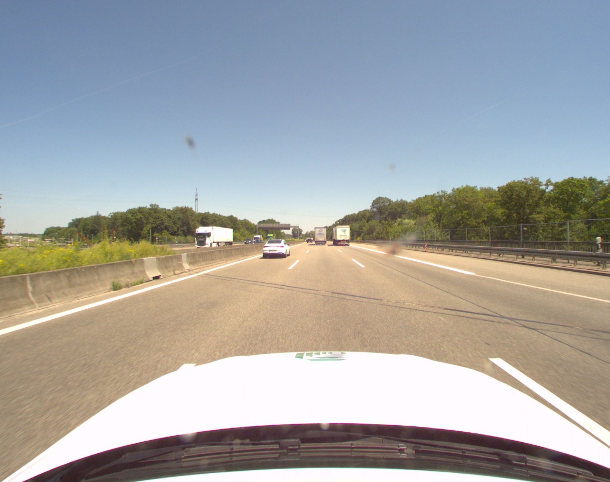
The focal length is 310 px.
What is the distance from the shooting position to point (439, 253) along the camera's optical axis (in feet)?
87.1

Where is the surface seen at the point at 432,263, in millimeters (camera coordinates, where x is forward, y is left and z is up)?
(18377, -7607, -1281)

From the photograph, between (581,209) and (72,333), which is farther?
(581,209)

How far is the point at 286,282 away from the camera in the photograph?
37.5 ft

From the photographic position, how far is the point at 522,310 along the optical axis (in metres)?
6.28

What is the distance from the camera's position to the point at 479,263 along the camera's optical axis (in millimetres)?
17466

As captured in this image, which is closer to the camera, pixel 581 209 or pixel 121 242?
pixel 121 242

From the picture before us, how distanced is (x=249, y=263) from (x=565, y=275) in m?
16.3

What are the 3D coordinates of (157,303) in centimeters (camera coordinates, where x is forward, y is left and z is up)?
(818, 375, -156)

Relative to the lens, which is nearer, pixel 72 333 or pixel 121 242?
pixel 72 333

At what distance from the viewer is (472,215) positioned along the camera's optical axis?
252 feet

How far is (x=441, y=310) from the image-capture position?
21.3ft

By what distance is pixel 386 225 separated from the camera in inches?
2944

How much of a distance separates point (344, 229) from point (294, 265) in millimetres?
40614

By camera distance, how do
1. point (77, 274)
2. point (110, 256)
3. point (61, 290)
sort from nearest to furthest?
point (61, 290)
point (77, 274)
point (110, 256)

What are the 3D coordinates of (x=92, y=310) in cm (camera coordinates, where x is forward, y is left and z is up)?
(759, 498, -160)

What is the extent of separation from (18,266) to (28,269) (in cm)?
20

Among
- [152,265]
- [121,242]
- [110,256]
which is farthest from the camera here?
[121,242]

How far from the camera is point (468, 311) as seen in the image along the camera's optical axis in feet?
20.9

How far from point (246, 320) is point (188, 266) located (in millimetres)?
10823

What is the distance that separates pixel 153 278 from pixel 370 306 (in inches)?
355

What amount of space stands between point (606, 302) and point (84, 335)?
10.7 metres

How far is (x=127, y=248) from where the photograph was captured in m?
12.5
